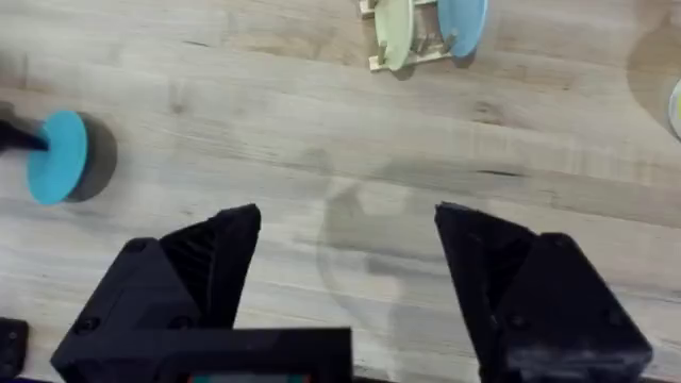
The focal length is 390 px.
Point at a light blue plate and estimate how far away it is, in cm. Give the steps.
Pixel: (57, 164)
Edges: (40, 202), (76, 113)
Size in pixels = sqrt((76 - 40)^2 + (202 - 113)^2) = 96 px
Real size: about 11.7 cm
Distance = focal length * real size / size in pixels = 390 * 11.7 / 96 = 47.5 cm
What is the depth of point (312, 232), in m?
0.48
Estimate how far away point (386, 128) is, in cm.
48.0
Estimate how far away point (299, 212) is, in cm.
48.3
